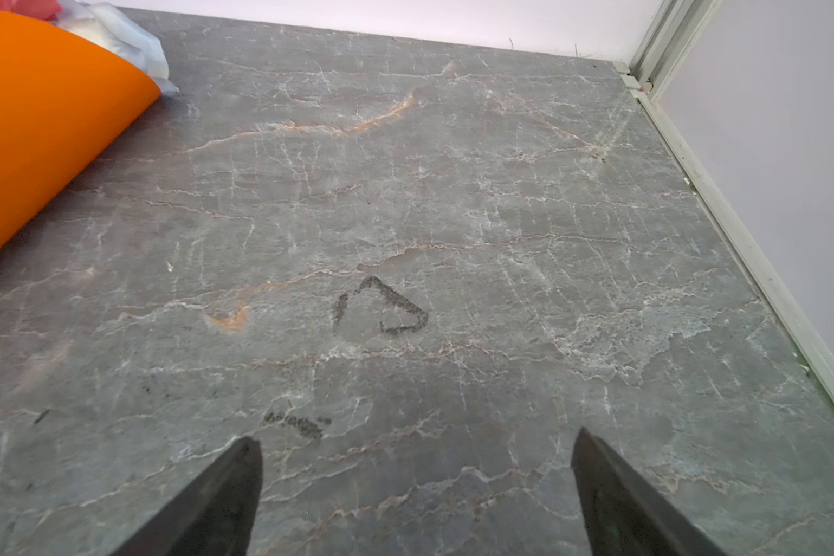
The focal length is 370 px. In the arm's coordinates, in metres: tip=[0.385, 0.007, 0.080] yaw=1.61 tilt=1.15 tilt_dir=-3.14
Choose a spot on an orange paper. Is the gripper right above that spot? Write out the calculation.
Orange paper: at (16, 100)
Where the gripper would land: (401, 497)
Offset right in the image ≈ -0.197 m
Offset up in the image ≈ 0.149 m
Image right, in the arm's axes = (cos(yaw), sin(yaw)) = (cos(1.61), sin(1.61)) = (-0.039, 0.999)
Image up, in the arm's axes = (-sin(yaw), cos(yaw)) = (-0.999, -0.039)
Move = offset right · image right + offset up · image up = -0.197 · (-0.039, 0.999) + 0.149 · (-0.999, -0.039) = (-0.141, -0.203) m
Goal = tip + move = (0.385, 0.007) + (-0.141, -0.203) = (0.244, -0.196) m
Length of the move = √((-0.141)² + (-0.203)²) = 0.247 m
Lined up (within 0.02 m)? 0.247 ≥ 0.02, so no
